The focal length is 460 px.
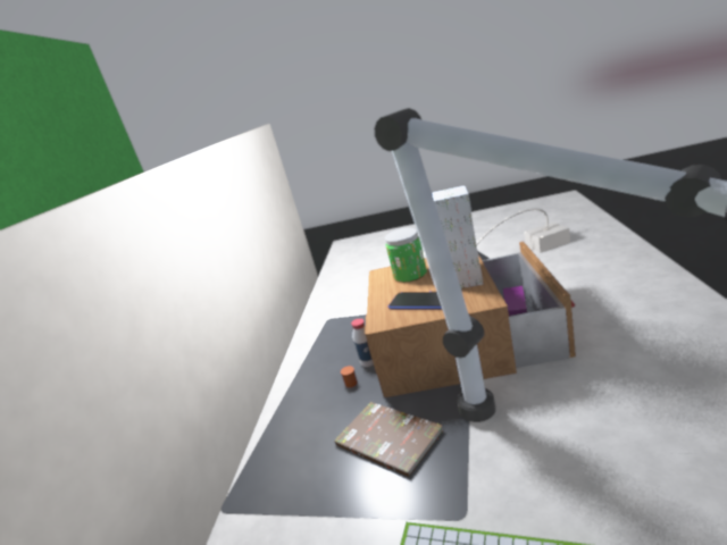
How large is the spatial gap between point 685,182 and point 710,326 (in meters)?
0.53

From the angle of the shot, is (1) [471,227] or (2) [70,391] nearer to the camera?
(2) [70,391]

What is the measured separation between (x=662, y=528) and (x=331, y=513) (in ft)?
1.59

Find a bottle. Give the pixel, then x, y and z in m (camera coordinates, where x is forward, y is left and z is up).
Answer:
(361, 343), at (1.113, 0.004, -0.172)

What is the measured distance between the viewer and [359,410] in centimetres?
99.5

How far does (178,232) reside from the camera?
1114mm

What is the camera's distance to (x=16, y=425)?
0.63m

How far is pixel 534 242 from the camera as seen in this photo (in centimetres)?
149.5

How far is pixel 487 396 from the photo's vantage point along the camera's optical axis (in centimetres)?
88.3

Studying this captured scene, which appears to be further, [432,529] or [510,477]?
[510,477]

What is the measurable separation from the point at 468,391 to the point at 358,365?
1.174 feet

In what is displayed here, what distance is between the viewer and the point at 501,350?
95.6 cm

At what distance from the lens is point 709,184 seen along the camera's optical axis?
583mm

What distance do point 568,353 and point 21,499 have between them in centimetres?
96.6

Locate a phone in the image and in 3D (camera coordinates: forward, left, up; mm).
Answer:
(416, 301), at (1012, -116, -64)

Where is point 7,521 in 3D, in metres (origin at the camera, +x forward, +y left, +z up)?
(0.593, 0.459, -0.321)

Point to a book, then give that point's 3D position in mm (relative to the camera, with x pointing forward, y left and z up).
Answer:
(390, 437), at (880, -51, -316)

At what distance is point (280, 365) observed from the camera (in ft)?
5.14

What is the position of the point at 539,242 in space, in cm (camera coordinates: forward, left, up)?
(146.7, -56.0, 9.6)

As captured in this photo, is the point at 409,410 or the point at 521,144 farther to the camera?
the point at 409,410

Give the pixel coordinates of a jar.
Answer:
(406, 254)
